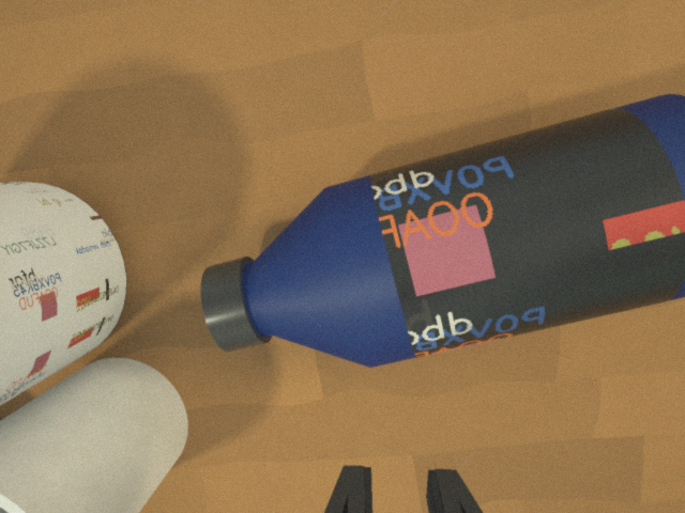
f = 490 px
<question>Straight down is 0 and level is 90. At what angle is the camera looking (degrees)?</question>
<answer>11 degrees</answer>
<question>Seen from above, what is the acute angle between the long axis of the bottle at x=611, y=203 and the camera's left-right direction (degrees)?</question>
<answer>15 degrees</answer>
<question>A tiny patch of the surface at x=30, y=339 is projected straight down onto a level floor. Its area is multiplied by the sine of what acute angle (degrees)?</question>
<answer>0 degrees</answer>
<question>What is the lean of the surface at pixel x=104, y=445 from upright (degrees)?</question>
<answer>0 degrees</answer>
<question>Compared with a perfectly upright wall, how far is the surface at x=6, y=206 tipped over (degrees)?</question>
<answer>0 degrees</answer>
